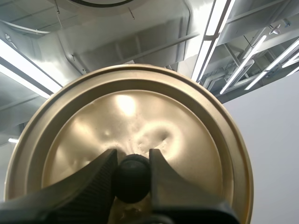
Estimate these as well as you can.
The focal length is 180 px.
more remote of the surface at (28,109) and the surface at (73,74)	the surface at (28,109)
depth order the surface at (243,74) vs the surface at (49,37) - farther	the surface at (243,74)
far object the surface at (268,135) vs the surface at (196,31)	the surface at (196,31)
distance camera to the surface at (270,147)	0.33 m
